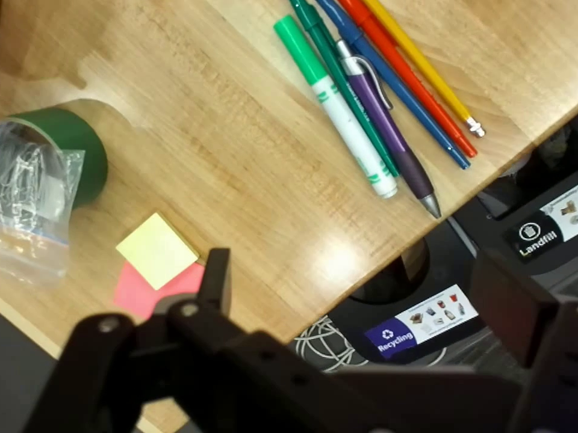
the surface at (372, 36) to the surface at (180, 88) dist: 5.4 inches.
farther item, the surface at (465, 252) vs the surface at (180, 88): The surface at (465, 252).
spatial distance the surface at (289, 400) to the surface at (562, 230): 34.2 inches.
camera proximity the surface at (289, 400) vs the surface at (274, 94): The surface at (289, 400).
